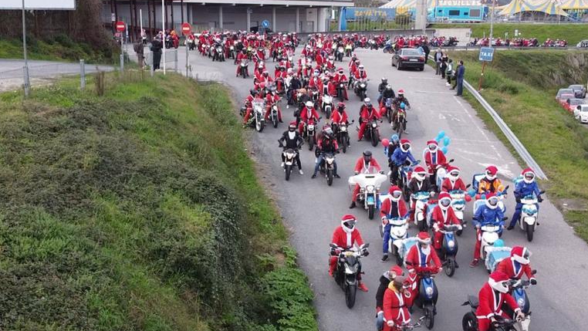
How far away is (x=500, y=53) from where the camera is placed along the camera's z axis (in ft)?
187

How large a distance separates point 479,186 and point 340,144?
22.5 feet

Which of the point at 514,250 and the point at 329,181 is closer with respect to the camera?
the point at 514,250

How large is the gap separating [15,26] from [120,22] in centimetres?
604

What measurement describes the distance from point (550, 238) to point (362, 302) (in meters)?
5.63

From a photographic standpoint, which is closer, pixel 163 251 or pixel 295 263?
pixel 163 251

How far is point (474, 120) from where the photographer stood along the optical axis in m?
24.9

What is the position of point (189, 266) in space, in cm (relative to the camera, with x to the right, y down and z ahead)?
(-159, 154, 902)

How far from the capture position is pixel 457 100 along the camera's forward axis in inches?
1120

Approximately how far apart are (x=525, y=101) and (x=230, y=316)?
23.6 metres

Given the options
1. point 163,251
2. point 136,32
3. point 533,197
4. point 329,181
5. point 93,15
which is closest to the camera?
point 163,251

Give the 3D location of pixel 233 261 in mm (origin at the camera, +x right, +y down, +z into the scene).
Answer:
(-1062, 1678, 10399)

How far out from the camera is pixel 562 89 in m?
48.0

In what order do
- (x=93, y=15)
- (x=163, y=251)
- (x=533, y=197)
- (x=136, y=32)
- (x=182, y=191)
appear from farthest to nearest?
(x=136, y=32)
(x=93, y=15)
(x=533, y=197)
(x=182, y=191)
(x=163, y=251)

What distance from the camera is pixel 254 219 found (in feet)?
45.7

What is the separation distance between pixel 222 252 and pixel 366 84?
1914 centimetres

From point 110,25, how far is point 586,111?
37769 mm

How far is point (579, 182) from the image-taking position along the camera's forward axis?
17761 millimetres

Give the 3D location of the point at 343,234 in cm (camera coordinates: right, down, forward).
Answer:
(93, 130, 1121)

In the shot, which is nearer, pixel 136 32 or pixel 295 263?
pixel 295 263

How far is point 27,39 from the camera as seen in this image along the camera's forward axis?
32.3m

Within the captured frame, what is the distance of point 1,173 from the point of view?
32.0 feet

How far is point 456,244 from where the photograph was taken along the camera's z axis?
1177 cm
